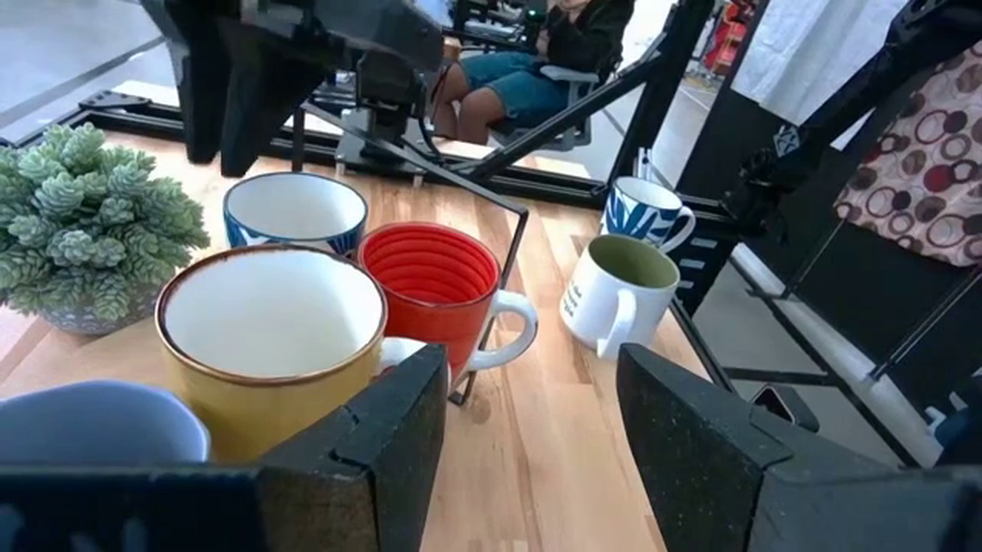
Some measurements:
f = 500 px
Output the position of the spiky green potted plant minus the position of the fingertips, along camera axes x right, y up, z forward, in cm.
(-27.5, 5.7, 22.1)
